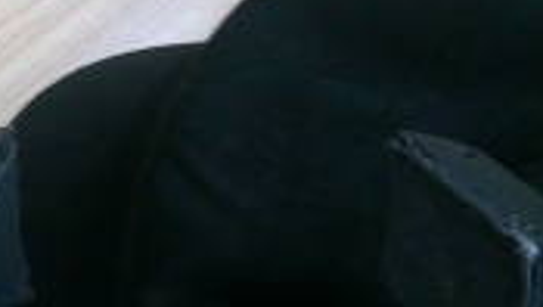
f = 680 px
measured depth of the surface at (32, 66) ... 22.7 cm
the surface at (10, 85) to the surface at (529, 221) dist ... 18.6 cm
which farther the surface at (488, 280) vs the surface at (10, 85) ... the surface at (10, 85)
the surface at (156, 4) camera range ... 25.0 cm
the surface at (460, 175) vs the surface at (169, 17) farther ... the surface at (169, 17)
the surface at (529, 221) depth from viewpoint ... 8.3 cm
